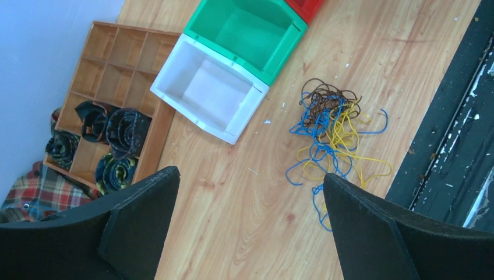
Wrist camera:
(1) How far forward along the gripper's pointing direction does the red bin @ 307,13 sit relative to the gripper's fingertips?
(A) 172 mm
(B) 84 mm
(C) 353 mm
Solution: C
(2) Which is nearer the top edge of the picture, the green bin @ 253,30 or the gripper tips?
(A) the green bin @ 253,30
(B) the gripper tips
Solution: A
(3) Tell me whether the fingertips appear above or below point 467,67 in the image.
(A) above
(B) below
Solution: B
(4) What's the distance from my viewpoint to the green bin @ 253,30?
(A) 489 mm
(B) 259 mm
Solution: A
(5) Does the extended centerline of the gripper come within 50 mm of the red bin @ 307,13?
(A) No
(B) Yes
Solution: A
